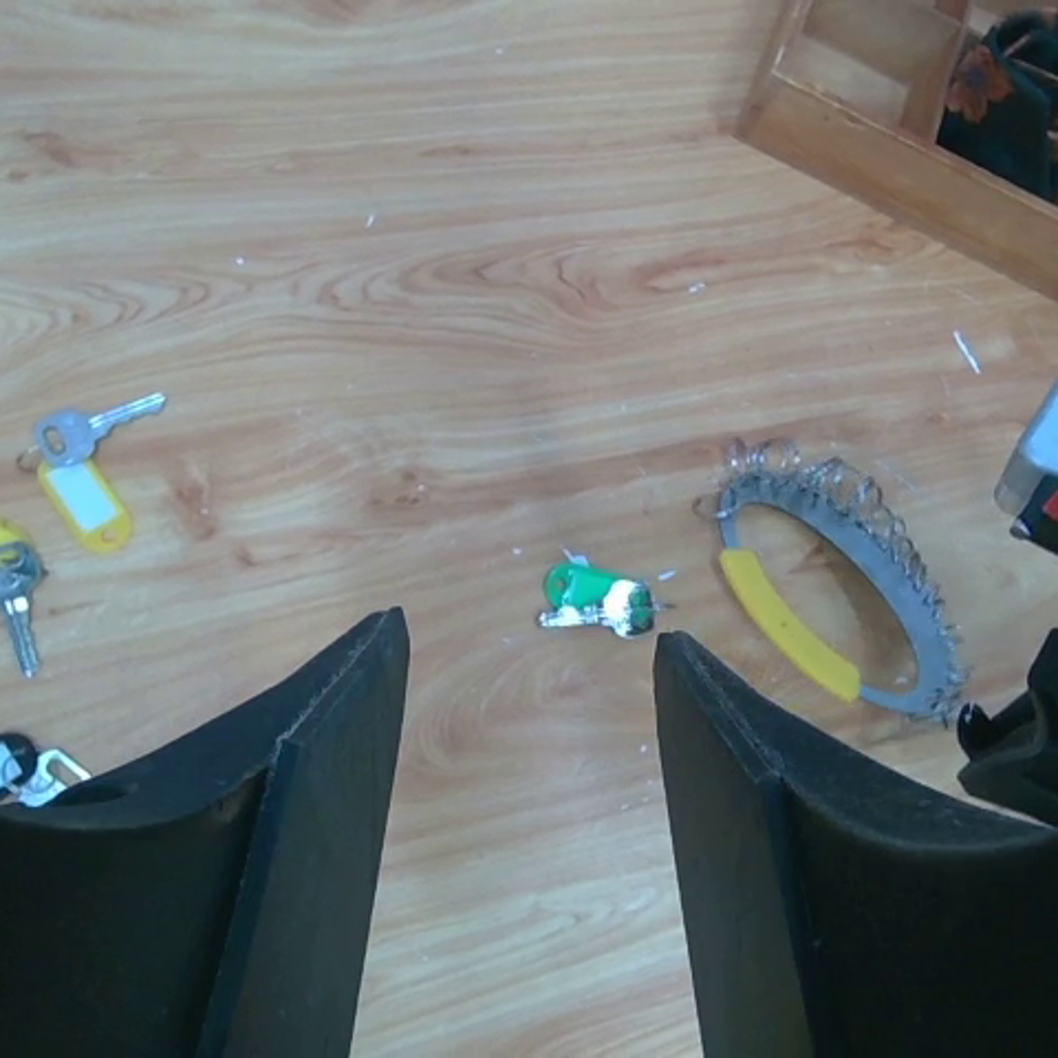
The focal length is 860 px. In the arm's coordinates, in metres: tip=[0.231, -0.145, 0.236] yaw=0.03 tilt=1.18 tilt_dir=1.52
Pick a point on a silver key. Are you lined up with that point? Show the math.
Silver key: pixel (3, 574)
Where the gripper would land if it went straight down: (421, 736)
Gap right in the image ≈ -0.169 m
Gap up in the image ≈ 0.054 m
Image right, in the arm's axes = (cos(yaw), sin(yaw)) = (cos(0.03), sin(0.03)) = (1.000, 0.030)
Image up, in the arm's axes = (-sin(yaw), cos(yaw)) = (-0.030, 1.000)
Move = gap right * image right + gap up * image up = -0.169 * (1.000, 0.030) + 0.054 * (-0.030, 1.000) = (-0.171, 0.049) m
Target = tip + move = (0.231, -0.145) + (-0.171, 0.049) = (0.060, -0.096) m
Length of the move = sqrt((-0.171)^2 + 0.049^2) = 0.178 m
Lined up (within 0.02 m)? 0.178 >= 0.02, so no
